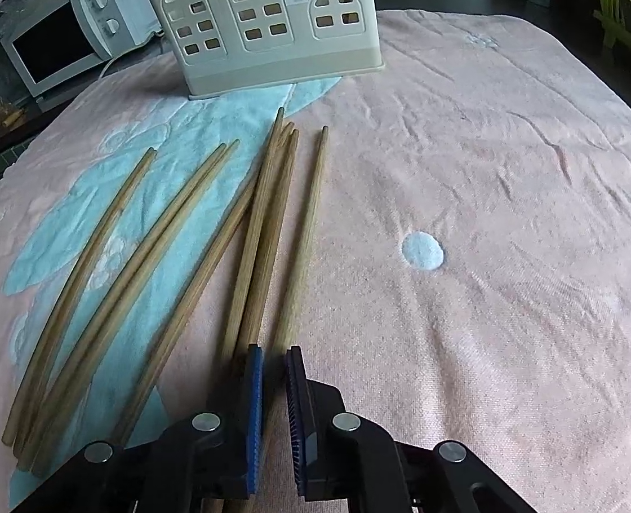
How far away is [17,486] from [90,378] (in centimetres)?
8.1

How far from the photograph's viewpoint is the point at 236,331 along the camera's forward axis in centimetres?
14.2

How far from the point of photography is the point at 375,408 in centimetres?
11.5

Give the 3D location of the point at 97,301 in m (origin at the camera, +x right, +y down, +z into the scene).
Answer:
(-0.122, 0.025, 0.167)

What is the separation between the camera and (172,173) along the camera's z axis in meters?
0.225

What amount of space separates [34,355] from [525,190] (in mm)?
295

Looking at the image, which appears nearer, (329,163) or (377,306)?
(377,306)

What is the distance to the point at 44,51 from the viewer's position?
594 mm

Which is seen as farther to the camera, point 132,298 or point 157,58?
point 157,58

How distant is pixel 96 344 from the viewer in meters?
0.144

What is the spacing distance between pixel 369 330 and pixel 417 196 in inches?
3.08

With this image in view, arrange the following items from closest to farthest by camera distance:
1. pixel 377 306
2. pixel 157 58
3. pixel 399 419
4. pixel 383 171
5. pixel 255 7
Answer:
pixel 399 419, pixel 377 306, pixel 383 171, pixel 255 7, pixel 157 58

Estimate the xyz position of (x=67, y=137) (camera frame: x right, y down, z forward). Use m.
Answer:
(-0.313, -0.160, 0.344)

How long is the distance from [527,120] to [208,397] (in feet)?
0.871

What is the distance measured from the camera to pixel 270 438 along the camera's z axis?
0.113 metres

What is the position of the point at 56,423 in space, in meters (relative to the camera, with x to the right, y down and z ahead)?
(-0.124, 0.082, 0.119)

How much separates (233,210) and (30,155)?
0.399 meters

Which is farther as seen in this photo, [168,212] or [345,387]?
[168,212]

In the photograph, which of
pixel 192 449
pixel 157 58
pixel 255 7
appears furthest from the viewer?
pixel 157 58

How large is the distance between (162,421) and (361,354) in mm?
85

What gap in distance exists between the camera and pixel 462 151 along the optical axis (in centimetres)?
19.2

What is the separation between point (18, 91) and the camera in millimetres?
738

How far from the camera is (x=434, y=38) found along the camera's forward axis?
1.072 ft
